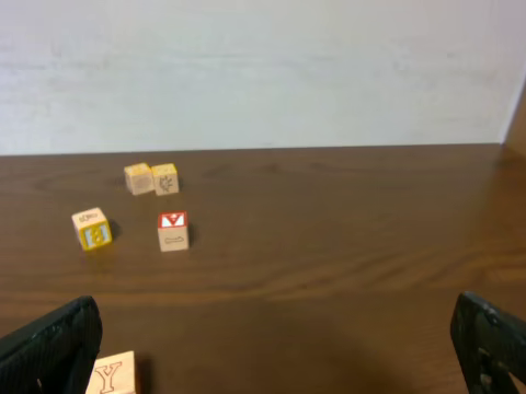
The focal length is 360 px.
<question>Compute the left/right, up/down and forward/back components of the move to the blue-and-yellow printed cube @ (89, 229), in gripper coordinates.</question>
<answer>7.3 in left, 4.4 in down, 9.6 in forward</answer>
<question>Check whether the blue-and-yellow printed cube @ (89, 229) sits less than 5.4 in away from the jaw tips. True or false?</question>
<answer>false</answer>
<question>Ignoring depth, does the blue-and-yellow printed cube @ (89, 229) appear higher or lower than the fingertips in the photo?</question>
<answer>higher</answer>
